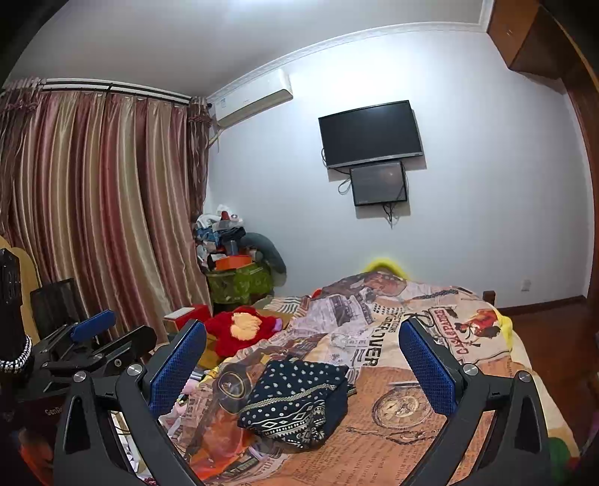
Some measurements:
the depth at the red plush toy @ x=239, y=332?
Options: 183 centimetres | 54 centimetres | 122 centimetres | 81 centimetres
81 centimetres

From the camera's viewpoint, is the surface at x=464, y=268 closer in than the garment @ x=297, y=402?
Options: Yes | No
No

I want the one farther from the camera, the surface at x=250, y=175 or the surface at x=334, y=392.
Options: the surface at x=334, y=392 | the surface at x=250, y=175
the surface at x=250, y=175

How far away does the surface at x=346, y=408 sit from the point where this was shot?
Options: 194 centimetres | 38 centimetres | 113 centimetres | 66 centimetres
38 centimetres

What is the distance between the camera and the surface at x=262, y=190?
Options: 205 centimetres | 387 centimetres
205 centimetres

